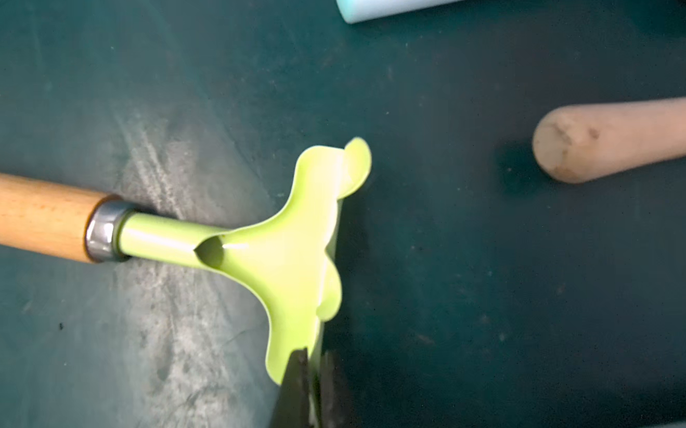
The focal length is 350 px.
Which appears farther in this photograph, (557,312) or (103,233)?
(557,312)

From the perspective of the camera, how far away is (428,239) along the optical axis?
5.27 inches

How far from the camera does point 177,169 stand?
0.426 feet

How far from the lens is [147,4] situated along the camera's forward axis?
0.138m

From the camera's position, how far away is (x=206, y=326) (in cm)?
12.3

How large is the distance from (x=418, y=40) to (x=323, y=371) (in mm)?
122

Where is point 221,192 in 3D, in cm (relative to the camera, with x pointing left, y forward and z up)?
(4.7, 13.0, 0.8)

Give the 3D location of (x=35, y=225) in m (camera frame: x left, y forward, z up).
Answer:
(0.104, 0.105, -0.004)

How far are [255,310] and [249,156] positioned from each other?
0.178ft

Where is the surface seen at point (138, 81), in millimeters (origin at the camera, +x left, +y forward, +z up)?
(87, 133, 52)

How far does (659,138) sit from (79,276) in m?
0.201

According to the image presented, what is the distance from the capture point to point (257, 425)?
0.395 ft

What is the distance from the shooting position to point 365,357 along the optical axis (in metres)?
0.126

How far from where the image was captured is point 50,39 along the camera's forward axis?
0.132m

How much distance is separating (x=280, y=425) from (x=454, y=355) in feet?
0.239

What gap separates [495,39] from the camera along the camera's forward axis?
147 millimetres

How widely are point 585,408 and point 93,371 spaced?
0.549ft

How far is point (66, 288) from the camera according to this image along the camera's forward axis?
0.397 feet

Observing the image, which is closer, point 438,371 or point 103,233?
point 103,233

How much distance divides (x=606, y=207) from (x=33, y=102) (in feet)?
0.749

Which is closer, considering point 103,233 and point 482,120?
point 103,233
